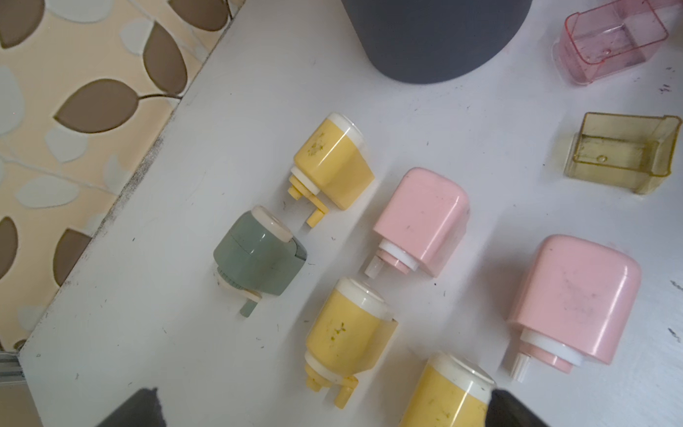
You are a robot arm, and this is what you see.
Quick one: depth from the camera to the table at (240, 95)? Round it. about 49 cm
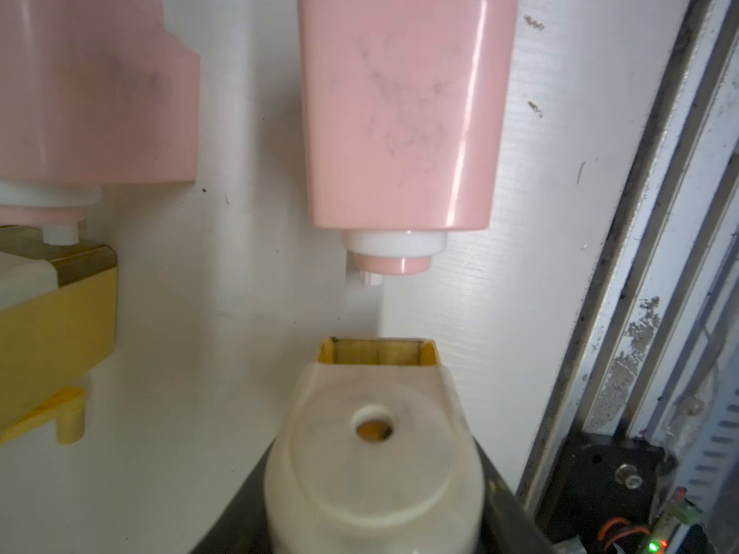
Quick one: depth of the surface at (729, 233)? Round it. about 16 cm
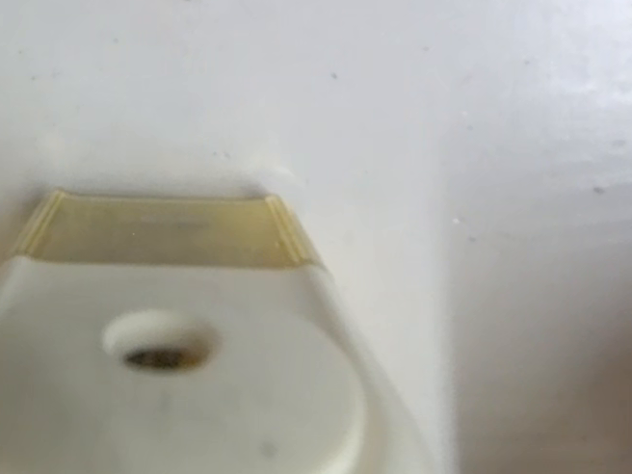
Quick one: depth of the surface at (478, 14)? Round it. about 11 cm
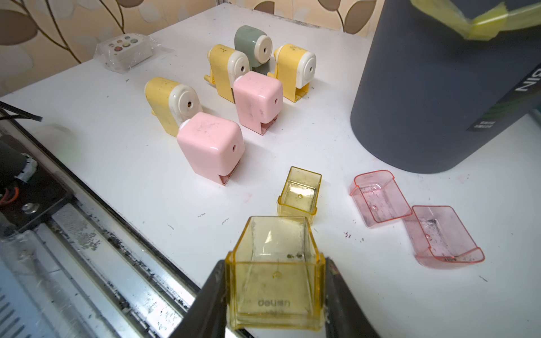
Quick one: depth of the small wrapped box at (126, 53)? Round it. about 46 cm
